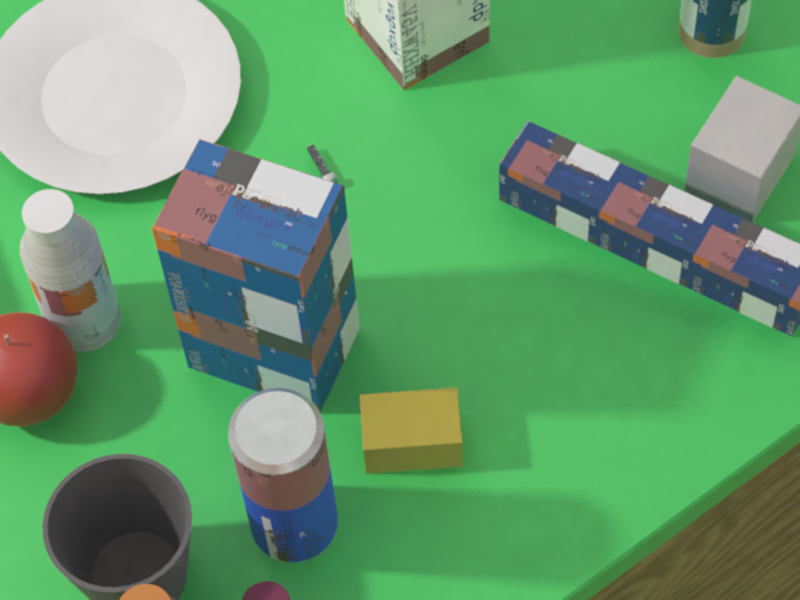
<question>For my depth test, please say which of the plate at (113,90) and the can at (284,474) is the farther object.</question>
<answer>plate</answer>
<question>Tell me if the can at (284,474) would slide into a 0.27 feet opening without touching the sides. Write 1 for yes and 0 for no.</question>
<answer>1</answer>
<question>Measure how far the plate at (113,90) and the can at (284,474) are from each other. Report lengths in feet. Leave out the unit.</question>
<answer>1.3</answer>
